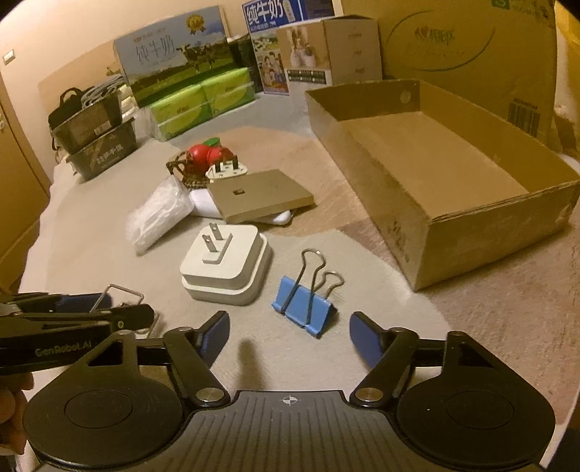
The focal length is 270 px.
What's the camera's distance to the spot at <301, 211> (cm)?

26.6 cm

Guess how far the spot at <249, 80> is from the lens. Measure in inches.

23.0 in

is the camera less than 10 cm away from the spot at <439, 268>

Nope

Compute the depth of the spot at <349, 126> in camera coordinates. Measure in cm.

39.1 cm

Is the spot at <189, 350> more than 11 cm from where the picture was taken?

Nope

